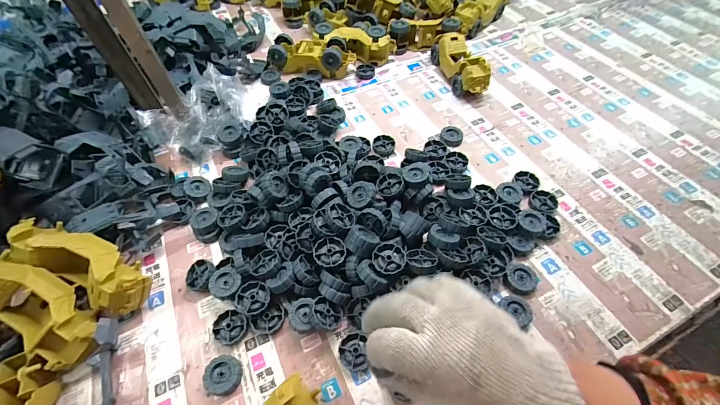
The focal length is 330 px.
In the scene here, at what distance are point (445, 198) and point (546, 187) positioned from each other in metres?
0.162

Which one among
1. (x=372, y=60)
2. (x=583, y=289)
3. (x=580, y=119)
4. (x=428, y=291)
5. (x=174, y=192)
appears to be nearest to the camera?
(x=428, y=291)

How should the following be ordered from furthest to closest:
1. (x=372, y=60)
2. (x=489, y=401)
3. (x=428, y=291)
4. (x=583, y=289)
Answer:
(x=372, y=60) > (x=583, y=289) > (x=428, y=291) > (x=489, y=401)

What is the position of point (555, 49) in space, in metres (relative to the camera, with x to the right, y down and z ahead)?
(0.431, -0.336, 0.719)

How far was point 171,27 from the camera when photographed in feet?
1.915

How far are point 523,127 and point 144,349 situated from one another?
65.5 cm

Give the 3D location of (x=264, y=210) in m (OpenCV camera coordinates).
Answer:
(-0.132, 0.011, 0.449)

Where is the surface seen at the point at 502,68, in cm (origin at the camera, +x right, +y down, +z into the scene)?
(30.0, -28.2, 68.8)

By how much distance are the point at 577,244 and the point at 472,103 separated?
0.317m

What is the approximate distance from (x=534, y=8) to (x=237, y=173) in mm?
838

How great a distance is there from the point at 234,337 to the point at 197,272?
0.324 feet

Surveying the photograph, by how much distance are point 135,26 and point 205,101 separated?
0.166 m

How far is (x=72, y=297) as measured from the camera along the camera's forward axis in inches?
14.50

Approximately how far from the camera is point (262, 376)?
362 millimetres

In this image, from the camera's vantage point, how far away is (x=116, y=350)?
14.74 inches

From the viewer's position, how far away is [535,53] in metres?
0.712

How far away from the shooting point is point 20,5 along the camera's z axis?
0.601 metres

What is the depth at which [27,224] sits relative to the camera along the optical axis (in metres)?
0.384

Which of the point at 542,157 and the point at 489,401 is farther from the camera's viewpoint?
the point at 542,157

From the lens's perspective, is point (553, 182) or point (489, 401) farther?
point (553, 182)

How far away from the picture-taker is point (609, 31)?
743 mm

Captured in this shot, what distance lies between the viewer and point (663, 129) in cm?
55.0

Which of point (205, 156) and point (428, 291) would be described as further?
point (205, 156)
